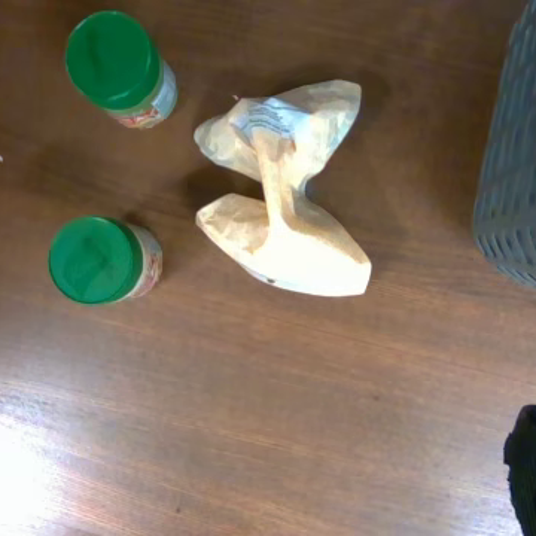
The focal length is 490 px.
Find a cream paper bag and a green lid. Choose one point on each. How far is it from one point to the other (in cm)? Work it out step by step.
Cream paper bag: pixel (274, 140), depth: about 36.3 cm
Green lid: pixel (112, 51), depth: about 35.2 cm
Offset across the image: about 13.5 cm
Depth offset = 36.3 - 35.2 = 1.1 cm
Distance = sqrt(offset across the image^2 + depth offset^2) = sqrt(13.5^2 + 1.1^2) = 13.5 cm
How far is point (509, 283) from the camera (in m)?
0.408
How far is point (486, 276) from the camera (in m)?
0.410
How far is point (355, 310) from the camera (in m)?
0.420
